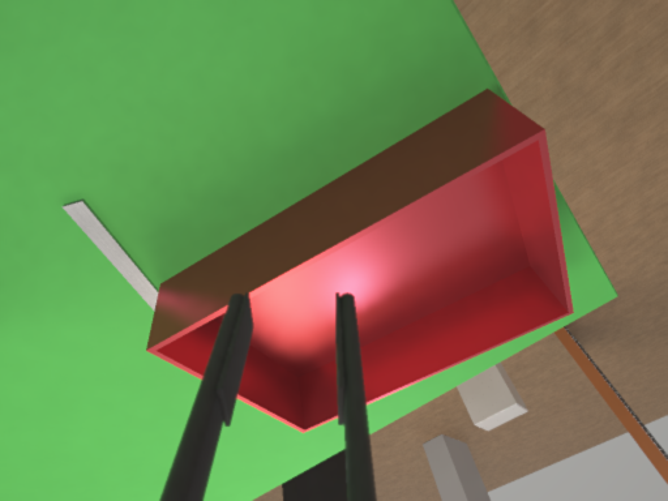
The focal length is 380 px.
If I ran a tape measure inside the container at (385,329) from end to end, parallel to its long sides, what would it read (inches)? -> Around 11 inches
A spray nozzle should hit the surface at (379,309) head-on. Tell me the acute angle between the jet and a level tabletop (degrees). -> Around 90 degrees
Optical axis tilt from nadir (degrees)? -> Around 43 degrees
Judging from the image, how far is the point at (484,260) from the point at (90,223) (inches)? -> Around 14 inches
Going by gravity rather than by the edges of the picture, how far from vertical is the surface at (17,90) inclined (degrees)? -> Around 90 degrees
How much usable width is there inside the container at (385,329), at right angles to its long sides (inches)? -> Around 8 inches
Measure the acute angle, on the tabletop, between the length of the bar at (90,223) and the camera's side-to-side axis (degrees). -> Around 78 degrees
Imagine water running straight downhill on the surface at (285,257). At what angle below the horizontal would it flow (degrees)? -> Around 90 degrees
